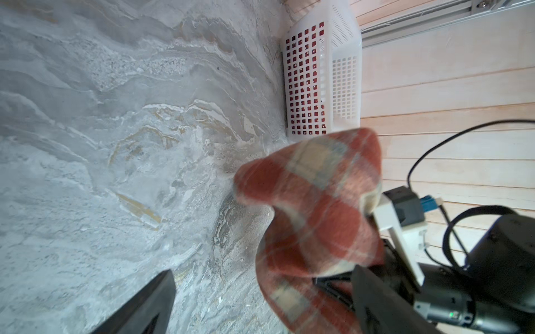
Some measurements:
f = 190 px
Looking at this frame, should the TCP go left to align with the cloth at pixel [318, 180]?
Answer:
no
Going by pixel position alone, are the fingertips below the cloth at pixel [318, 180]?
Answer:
yes
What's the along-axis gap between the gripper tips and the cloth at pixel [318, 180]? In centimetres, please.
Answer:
9.7 centimetres
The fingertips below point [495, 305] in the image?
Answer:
no
